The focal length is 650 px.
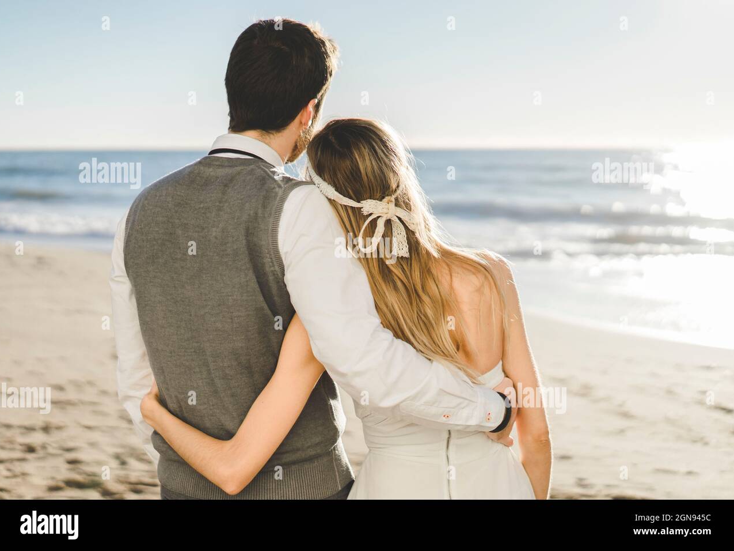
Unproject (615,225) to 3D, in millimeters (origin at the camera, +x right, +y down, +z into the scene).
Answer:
(5644, -1133, 14864)

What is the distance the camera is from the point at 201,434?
63.4 inches

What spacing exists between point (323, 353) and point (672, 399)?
4.18 meters

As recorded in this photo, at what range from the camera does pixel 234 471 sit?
1518mm

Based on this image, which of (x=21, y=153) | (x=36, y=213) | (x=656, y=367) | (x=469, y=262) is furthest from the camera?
(x=21, y=153)

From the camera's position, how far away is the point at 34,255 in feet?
32.5

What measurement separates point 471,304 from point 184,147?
46.4 meters

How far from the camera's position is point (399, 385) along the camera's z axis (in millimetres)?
1423

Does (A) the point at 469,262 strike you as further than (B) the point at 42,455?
No

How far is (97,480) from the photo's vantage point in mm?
3464

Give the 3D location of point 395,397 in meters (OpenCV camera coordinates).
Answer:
(0.06, 0.27, 1.43)

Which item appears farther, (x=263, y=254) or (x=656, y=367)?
(x=656, y=367)

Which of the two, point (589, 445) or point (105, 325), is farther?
point (105, 325)

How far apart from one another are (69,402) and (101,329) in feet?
6.13

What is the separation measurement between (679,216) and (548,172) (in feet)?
34.0

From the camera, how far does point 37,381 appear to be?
4.92 meters

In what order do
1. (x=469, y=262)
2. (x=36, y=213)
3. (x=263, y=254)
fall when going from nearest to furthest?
(x=263, y=254) → (x=469, y=262) → (x=36, y=213)

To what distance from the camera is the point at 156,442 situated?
176 cm

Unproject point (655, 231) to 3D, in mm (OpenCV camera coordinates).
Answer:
(6143, -926, 13920)

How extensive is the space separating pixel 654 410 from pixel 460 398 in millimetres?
3619

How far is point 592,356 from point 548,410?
52.7 inches

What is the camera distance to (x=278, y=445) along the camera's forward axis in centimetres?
153

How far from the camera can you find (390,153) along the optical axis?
1.69 meters
